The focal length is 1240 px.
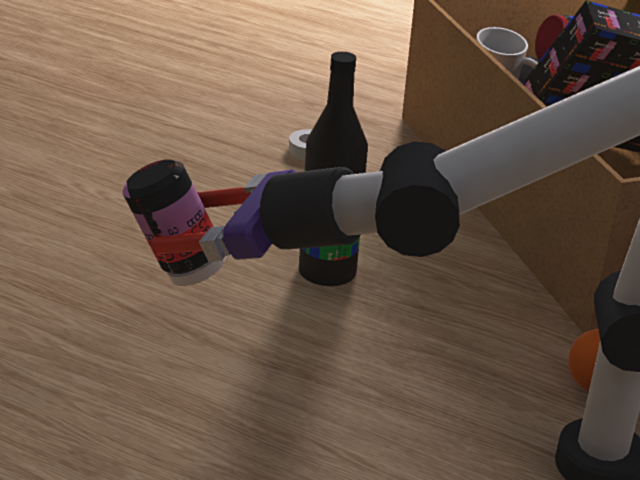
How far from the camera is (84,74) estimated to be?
2.060 m

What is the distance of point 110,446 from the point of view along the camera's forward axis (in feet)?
4.303

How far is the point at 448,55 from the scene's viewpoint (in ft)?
5.894

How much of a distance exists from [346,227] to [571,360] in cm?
45.4

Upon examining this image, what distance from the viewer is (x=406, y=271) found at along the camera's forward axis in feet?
5.327

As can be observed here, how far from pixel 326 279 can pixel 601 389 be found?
1.444ft

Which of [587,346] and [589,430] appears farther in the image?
[587,346]

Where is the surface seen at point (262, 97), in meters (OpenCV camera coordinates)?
(-0.094, -0.232, 2.027)

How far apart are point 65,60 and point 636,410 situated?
122.4 centimetres

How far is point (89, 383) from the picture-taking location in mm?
1396

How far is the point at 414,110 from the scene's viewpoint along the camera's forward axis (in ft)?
6.368

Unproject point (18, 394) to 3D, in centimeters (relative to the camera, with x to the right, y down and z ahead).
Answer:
(-33.3, 17.1, 137.3)

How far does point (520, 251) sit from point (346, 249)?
10.07 inches

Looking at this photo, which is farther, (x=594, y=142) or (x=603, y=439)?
(x=603, y=439)

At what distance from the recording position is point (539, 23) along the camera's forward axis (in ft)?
6.486

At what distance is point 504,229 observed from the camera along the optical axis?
1699mm

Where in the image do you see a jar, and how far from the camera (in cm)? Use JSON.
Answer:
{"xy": [170, 215], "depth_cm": 116.9}

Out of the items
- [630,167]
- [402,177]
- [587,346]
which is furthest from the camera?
[630,167]
